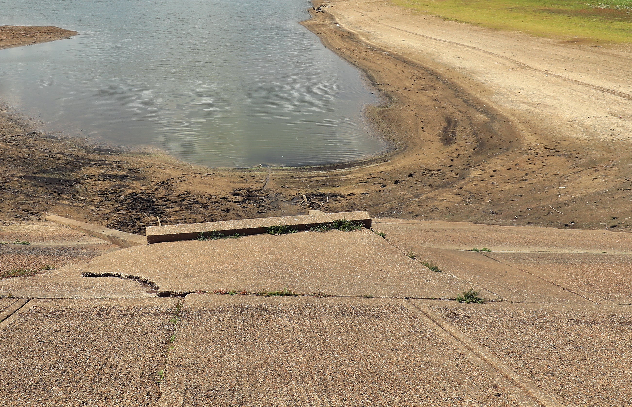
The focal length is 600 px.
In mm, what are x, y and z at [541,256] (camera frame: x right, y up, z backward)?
(3018, -682, -8966)

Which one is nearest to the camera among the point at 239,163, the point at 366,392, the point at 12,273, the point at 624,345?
the point at 366,392

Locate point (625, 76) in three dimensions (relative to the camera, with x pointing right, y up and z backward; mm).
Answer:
(11056, 4756, -23430)

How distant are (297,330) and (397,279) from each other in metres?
2.05

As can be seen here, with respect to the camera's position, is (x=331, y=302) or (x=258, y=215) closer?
(x=331, y=302)

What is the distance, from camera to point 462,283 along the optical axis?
23.5ft

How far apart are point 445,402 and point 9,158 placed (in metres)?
12.7

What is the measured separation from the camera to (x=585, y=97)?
2094 centimetres

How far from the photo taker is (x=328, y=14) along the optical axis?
50.1m

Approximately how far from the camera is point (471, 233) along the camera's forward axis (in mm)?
10415

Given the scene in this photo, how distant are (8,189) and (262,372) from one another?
958 centimetres

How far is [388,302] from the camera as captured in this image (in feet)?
20.7

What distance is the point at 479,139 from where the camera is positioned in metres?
17.5

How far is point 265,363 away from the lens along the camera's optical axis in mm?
4747

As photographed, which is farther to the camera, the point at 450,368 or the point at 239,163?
the point at 239,163

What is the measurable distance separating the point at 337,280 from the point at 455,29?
3299cm

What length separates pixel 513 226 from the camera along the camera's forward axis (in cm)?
1154

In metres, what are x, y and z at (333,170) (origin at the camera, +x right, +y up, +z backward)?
(0.36, 0.83, -14.72)

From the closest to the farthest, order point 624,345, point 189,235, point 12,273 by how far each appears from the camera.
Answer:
point 624,345 < point 12,273 < point 189,235

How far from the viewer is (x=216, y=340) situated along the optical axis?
5.07 metres

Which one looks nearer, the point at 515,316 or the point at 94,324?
the point at 94,324

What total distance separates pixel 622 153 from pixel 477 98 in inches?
261

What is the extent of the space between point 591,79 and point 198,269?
20.5m
